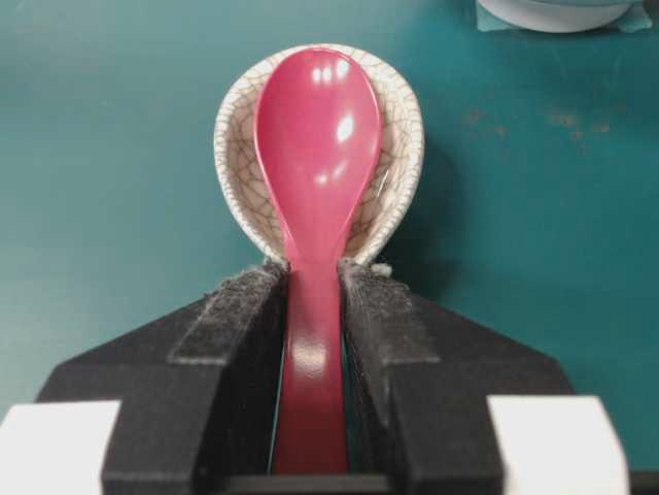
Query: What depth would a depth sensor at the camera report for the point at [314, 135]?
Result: The estimated depth of the point at [314, 135] from the camera is 0.197 m.
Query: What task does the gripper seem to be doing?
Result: Picking up or placing a spoon
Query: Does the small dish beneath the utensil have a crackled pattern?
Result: Yes, it does.
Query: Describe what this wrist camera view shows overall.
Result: A pink spoon lies between two dark gripper fingers, with its rounded end over a small cream dish that has a crackled pattern. The surface underneath is a dark teal green. Part of another pale, rounded object is visible at the top right.
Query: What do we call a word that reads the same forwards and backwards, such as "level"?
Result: It is called a palindrome.
